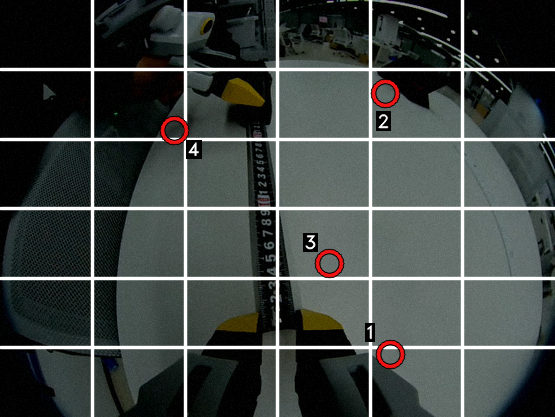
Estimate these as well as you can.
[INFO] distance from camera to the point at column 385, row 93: 267 millimetres
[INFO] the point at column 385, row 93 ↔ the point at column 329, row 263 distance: 372 millimetres
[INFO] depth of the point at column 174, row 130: 232 millimetres
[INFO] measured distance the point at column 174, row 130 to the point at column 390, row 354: 383 millimetres
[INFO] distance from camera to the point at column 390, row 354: 98 millimetres
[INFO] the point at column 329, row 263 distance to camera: 136 millimetres
